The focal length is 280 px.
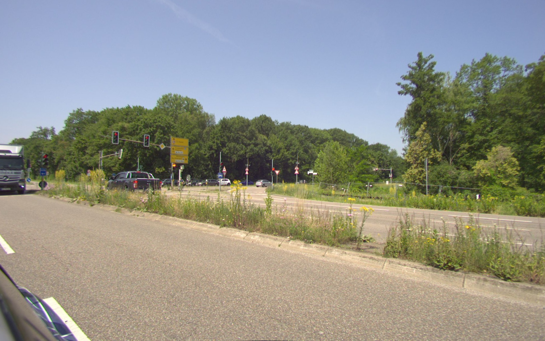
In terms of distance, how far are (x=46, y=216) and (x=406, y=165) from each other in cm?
4645

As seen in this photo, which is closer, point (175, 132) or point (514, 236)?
point (514, 236)

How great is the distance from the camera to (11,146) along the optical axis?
75.9 feet

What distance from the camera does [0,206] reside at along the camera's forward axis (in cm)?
1362

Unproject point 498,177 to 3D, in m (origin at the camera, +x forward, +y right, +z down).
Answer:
(34.69, 28.15, 0.94)

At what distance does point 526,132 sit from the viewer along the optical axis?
1626 inches

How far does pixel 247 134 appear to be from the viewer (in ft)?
259

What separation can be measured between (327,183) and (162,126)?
1617 inches

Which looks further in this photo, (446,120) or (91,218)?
(446,120)

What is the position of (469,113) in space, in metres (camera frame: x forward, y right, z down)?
(49.84, 35.41, -9.64)

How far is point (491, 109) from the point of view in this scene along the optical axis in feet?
158

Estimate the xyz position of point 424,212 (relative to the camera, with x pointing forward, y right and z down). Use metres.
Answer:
(16.00, 8.84, 2.35)

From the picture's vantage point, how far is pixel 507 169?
33.8 meters

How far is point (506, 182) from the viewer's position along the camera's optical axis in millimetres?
33674

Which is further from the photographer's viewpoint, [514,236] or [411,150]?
[411,150]

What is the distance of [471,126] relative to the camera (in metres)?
47.7

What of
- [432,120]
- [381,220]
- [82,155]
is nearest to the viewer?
[381,220]

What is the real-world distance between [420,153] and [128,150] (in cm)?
5758

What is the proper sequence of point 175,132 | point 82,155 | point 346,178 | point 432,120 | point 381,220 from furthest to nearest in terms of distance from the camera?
point 82,155
point 175,132
point 432,120
point 346,178
point 381,220

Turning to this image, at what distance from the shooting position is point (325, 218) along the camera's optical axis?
11.7m

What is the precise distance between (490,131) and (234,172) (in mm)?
56030

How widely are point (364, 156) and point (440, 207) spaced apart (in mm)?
27980

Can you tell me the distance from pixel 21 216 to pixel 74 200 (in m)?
4.72
